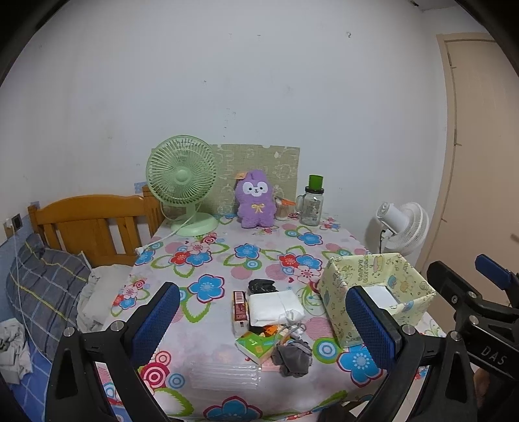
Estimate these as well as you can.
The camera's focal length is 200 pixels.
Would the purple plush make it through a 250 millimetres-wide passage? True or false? true
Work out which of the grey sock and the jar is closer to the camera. grey sock
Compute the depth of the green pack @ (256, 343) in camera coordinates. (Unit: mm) 266
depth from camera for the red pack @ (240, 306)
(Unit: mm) 314
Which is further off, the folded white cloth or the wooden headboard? wooden headboard
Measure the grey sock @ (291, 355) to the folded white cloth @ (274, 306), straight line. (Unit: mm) 89
